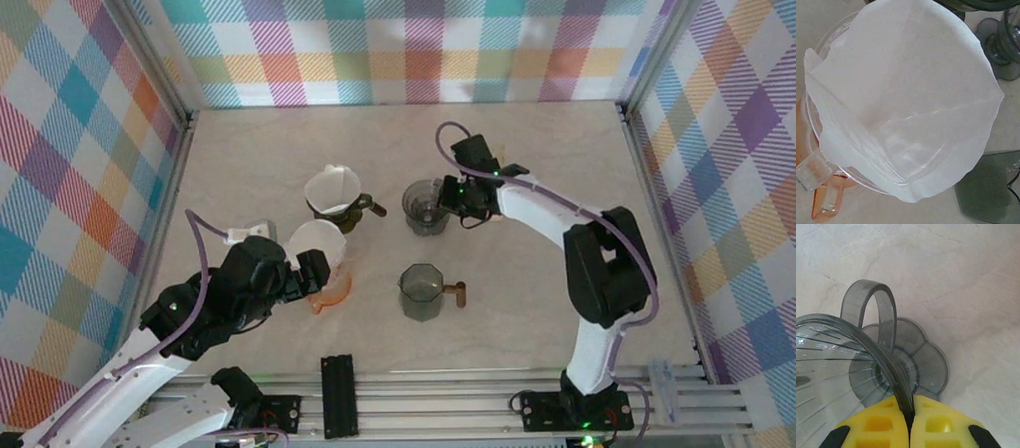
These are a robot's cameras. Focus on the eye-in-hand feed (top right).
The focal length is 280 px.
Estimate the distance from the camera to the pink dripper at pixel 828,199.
22.8 cm
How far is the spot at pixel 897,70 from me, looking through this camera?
17.3 cm
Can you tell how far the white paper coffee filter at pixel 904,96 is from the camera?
18.3 cm
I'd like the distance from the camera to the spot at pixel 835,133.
12.1 cm
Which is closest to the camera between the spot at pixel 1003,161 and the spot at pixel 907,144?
the spot at pixel 907,144
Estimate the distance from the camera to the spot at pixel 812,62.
12.4 cm
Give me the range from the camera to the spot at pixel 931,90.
17.8 cm
